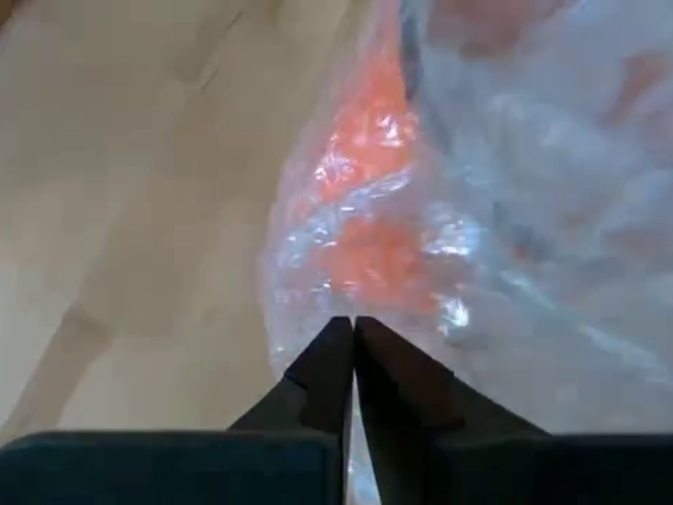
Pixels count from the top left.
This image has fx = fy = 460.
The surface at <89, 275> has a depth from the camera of 18.9 cm.
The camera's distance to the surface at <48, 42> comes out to 21.0 cm.
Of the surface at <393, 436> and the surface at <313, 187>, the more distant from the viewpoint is the surface at <313, 187>.
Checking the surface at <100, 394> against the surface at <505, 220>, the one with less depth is the surface at <100, 394>.
